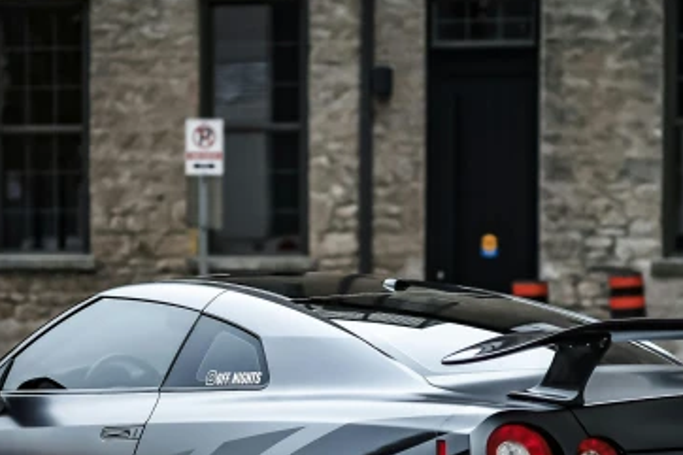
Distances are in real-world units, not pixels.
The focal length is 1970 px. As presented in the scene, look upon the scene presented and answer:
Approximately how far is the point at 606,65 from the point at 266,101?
339 cm

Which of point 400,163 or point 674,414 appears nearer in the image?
point 674,414

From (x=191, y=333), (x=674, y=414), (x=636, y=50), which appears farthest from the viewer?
(x=636, y=50)

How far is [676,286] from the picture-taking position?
18447 mm

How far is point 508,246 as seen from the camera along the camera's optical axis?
19125 mm

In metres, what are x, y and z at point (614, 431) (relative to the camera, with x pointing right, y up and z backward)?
(0.74, -0.55, -5.31)

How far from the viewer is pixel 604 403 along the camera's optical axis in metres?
5.37

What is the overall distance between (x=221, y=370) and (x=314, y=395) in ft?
1.61

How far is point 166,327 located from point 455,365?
1253 mm

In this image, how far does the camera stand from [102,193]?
19728 mm

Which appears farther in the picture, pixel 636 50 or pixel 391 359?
pixel 636 50

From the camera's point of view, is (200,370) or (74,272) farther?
(74,272)

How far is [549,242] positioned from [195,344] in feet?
41.5

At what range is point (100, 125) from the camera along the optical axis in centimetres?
1972

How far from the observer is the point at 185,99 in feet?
64.0

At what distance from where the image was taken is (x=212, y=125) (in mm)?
16161

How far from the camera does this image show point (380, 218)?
751 inches

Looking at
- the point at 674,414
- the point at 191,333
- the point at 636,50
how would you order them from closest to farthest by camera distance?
the point at 674,414
the point at 191,333
the point at 636,50

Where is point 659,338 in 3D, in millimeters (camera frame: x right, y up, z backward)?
(858, -300, -5305)

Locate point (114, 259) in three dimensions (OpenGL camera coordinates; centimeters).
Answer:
(-227, -32, -1965)

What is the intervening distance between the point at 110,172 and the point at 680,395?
14.6 m

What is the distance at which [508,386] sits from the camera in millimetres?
5504

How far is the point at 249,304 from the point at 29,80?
46.8 feet
